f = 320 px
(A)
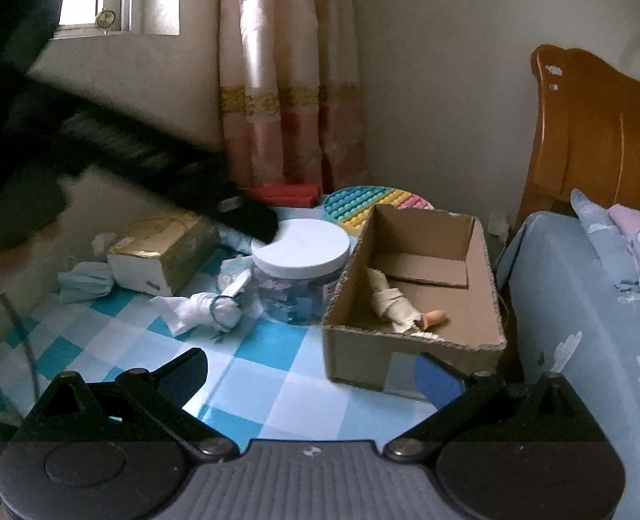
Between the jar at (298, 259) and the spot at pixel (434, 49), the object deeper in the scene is the spot at pixel (434, 49).
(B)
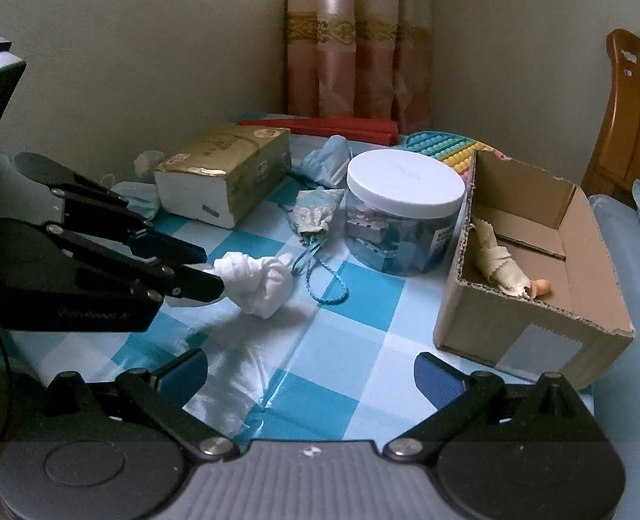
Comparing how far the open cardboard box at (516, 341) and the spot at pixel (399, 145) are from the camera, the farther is the spot at pixel (399, 145).
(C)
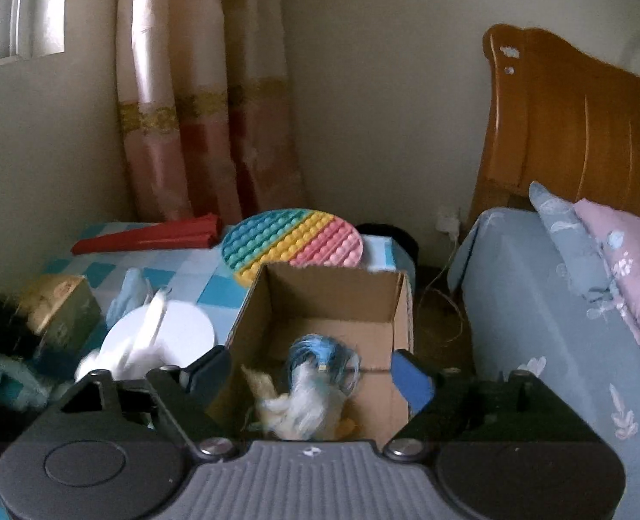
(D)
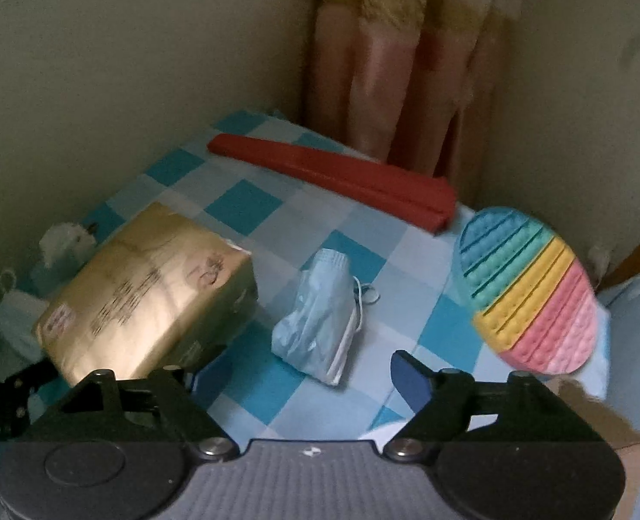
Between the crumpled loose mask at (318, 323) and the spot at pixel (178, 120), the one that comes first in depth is the crumpled loose mask at (318, 323).
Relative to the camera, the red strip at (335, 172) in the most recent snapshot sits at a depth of 31.2cm.
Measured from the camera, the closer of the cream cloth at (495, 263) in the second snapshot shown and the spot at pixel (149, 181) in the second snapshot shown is the cream cloth at (495, 263) in the second snapshot shown.
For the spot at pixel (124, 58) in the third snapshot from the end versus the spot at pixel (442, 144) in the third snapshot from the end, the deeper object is the spot at pixel (442, 144) in the third snapshot from the end.
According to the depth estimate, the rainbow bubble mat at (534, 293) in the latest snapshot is 26.1cm from the camera.
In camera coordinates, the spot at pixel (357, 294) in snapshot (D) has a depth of 23.9cm.
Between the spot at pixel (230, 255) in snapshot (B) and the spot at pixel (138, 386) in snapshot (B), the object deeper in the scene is the spot at pixel (230, 255) in snapshot (B).
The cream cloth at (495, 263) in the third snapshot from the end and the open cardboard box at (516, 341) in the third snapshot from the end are 9.0cm apart.
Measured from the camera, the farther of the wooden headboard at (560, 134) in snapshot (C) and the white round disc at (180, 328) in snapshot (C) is the wooden headboard.
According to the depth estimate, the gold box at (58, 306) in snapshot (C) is 24.8cm from the camera.
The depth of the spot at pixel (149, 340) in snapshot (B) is 20.1cm.
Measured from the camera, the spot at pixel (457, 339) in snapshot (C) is 98.0cm away.
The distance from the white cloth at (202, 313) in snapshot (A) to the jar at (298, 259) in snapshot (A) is 10.2cm.
